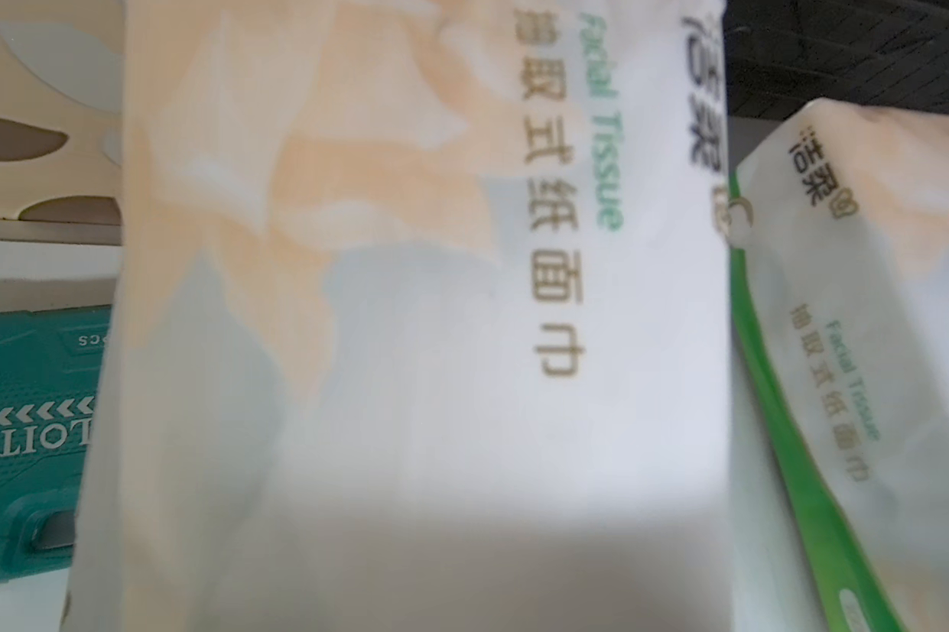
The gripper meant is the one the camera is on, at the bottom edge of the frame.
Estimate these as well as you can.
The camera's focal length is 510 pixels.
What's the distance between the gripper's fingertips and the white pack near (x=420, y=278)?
6.7 cm
